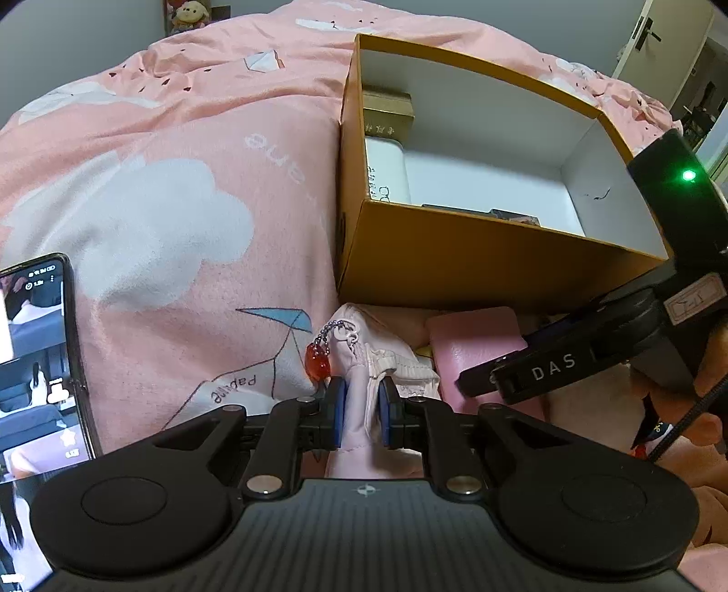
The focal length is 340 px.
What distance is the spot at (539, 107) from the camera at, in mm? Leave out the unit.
296
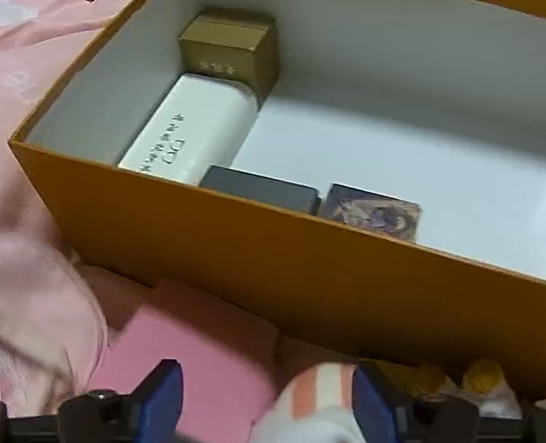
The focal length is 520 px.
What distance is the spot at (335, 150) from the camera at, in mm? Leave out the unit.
371
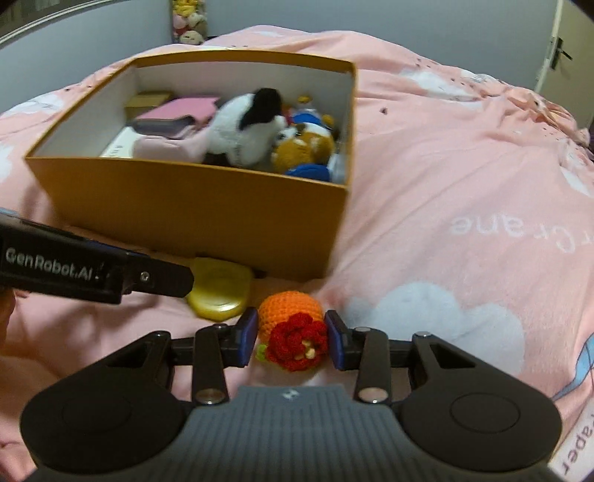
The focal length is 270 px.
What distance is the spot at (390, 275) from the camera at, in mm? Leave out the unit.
148
